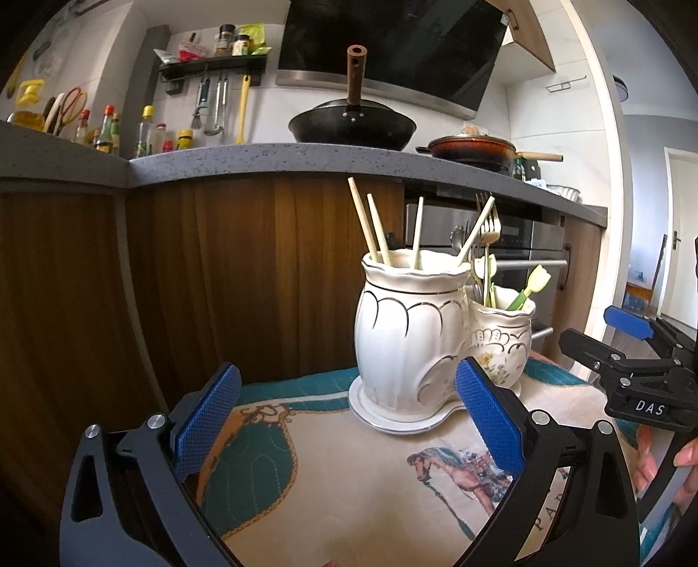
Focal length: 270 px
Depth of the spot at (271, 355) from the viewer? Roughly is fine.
About 44 cm.
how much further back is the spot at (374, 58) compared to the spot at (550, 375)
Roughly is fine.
I'd say 46 cm.
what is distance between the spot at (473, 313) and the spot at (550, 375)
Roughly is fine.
Close to 20 cm.
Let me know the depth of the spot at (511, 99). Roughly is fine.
The spot at (511, 99) sits about 103 cm away.
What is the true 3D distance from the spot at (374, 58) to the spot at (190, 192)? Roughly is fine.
That's roughly 89 cm.
